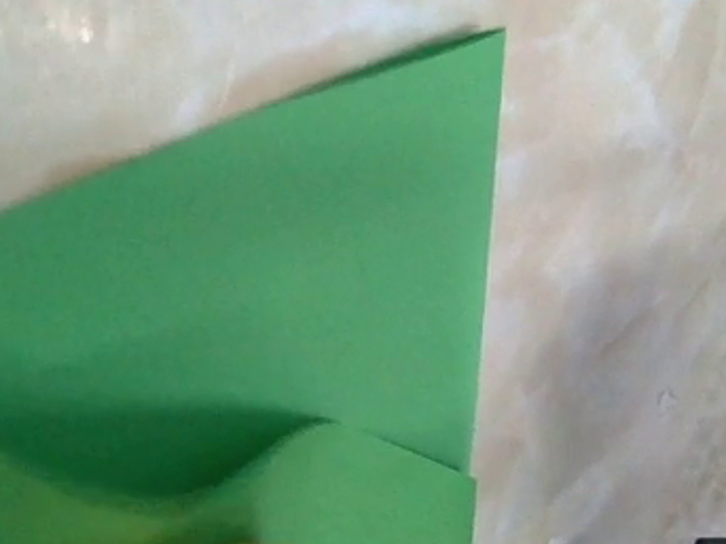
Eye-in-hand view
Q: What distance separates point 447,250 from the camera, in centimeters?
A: 10.4 cm
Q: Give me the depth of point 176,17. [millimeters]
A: 63 mm
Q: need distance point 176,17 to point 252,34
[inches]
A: 0.3 in
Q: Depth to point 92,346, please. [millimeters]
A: 68 mm
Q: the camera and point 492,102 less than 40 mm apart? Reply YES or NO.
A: NO
